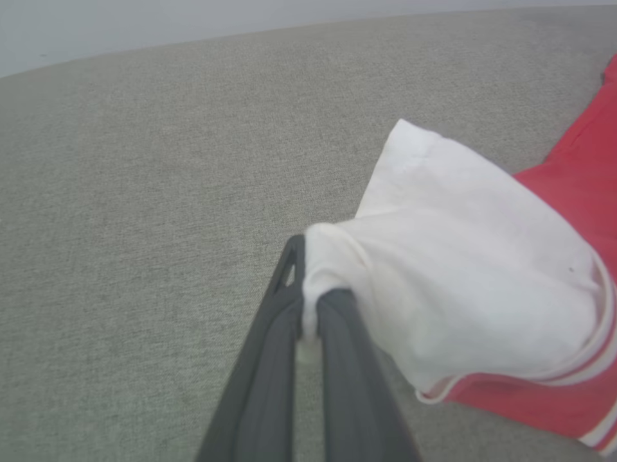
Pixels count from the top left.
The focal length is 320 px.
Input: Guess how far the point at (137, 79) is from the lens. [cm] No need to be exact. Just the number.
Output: 31
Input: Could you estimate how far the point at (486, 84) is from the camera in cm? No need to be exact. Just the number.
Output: 26
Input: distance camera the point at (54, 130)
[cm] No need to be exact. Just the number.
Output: 26
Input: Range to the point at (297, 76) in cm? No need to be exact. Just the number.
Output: 28
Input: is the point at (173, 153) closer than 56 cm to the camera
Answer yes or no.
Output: yes
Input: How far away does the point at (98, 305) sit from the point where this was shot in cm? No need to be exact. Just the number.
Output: 17
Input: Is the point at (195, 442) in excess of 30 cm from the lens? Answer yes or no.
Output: no
